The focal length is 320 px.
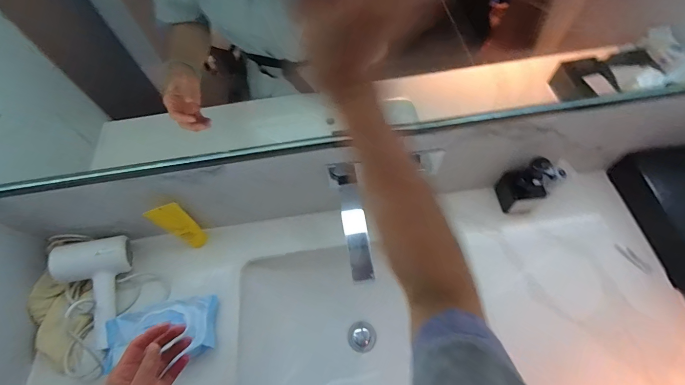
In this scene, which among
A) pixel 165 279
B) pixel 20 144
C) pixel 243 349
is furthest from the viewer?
pixel 20 144

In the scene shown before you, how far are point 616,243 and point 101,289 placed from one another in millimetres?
1034

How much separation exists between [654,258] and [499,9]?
948mm

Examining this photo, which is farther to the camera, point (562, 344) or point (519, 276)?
point (519, 276)

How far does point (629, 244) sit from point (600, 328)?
17.3 centimetres

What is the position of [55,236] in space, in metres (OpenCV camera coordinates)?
(-0.581, 0.090, 0.651)

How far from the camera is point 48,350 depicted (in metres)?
0.611

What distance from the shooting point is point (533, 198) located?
65.3cm

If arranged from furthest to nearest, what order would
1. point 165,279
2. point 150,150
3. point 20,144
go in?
point 150,150, point 20,144, point 165,279

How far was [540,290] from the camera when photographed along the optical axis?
70.2 centimetres

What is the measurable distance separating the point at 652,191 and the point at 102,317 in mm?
1140

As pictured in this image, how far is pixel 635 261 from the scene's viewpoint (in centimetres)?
61.5

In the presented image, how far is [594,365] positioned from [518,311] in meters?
0.153

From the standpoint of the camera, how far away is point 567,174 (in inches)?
25.31

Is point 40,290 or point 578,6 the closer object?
point 40,290

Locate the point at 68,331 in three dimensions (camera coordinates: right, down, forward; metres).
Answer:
(-0.535, 0.271, 0.625)

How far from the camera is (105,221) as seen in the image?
0.687 meters

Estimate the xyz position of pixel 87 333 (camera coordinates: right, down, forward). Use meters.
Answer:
(-0.506, 0.279, 0.636)

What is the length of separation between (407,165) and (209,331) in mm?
524

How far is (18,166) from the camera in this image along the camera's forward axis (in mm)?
793

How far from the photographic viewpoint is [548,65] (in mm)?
836

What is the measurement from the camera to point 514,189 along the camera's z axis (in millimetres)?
652

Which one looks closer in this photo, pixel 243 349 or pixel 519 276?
pixel 243 349
